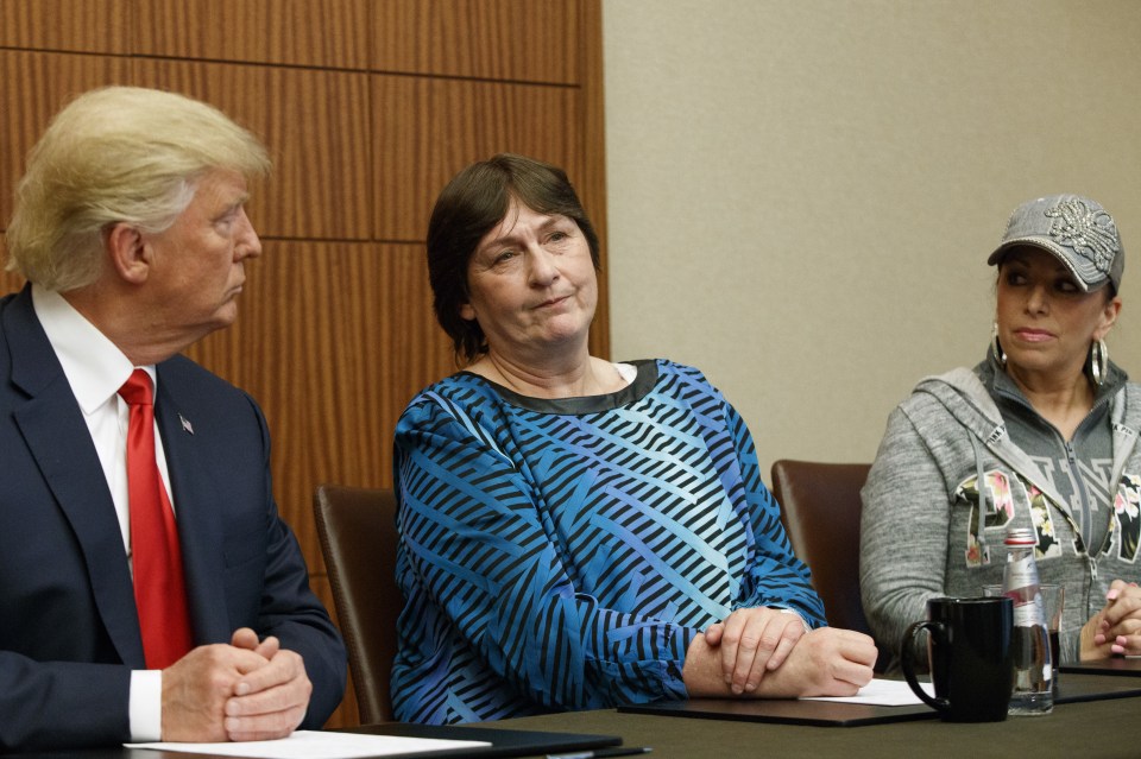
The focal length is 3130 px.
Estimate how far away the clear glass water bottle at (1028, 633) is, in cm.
311.6
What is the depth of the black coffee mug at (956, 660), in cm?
305.8
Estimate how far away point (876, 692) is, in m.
3.256
